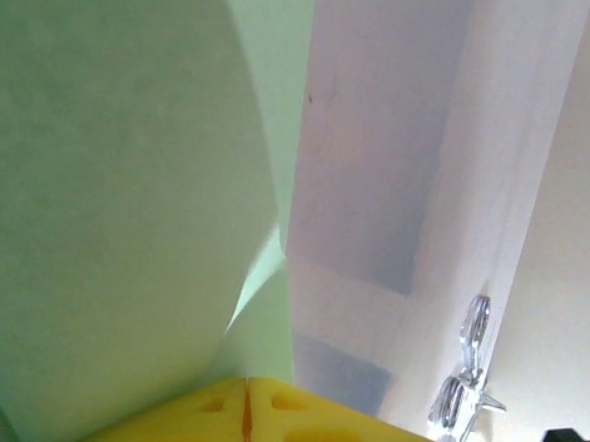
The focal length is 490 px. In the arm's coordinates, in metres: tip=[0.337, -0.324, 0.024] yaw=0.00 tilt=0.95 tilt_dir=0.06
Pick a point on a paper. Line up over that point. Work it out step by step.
Paper: pixel (62, 170)
Where the gripper would land: (220, 389)
Error right in the picture ≈ -0.027 m
Error up in the picture ≈ 0.052 m
Picture right, in the arm's axes = (cos(yaw), sin(yaw)) = (cos(0.00), sin(0.00)) = (1.000, 0.000)
Picture up, in the arm's axes = (-sin(yaw), cos(yaw)) = (0.000, 1.000)
Move = error right × picture right + error up × picture up = -0.027 × (1.000, 0.000) + 0.052 × (0.000, 1.000) = (-0.027, 0.052) m
Target = tip + move = (0.337, -0.324) + (-0.027, 0.052) = (0.310, -0.272) m
Distance to move = √((-0.027)² + 0.052²) = 0.059 m
Lined up already (within 0.02 m)? 0.059 ≥ 0.02, so no
